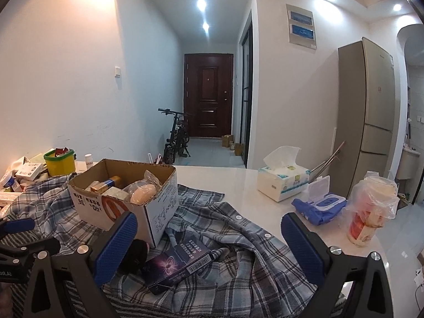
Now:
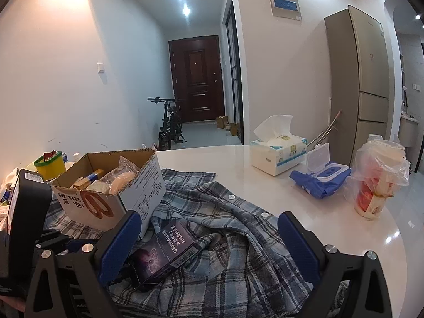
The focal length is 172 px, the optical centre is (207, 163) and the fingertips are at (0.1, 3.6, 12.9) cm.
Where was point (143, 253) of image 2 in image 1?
[160, 259]
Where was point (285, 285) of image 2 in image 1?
[282, 294]
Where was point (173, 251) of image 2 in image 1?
[190, 257]
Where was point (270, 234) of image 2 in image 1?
[271, 253]
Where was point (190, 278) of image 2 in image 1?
[202, 283]
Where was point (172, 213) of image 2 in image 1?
[186, 226]
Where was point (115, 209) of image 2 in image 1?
[140, 218]
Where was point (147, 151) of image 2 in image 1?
[167, 167]
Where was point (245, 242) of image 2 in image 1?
[251, 257]
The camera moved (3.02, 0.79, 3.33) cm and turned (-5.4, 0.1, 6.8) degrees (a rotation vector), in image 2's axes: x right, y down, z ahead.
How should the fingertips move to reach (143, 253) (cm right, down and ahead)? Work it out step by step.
Match in image 1: (160, 259)
Lens distortion: too large to triangulate
Depth ≈ 17.6 cm
Right of the camera ≈ -7.8 cm
Down from the camera ≈ 10.8 cm
Offset = (right, down, depth) - fingertips = (-7.8, 10.8, 17.6) - (0.1, 3.6, 12.9) = (-7.9, 7.2, 4.7) cm
Between the fingers? no
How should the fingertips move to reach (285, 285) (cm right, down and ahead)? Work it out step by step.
Match in image 1: (282, 294)
Lens distortion: too large to triangulate
Depth ≈ 13.5 cm
Right of the camera ≈ 8.3 cm
Down from the camera ≈ 13.0 cm
Offset = (right, down, depth) - fingertips = (8.3, 13.0, 13.5) - (0.1, 3.6, 12.9) = (8.2, 9.4, 0.6) cm
Between the fingers? no
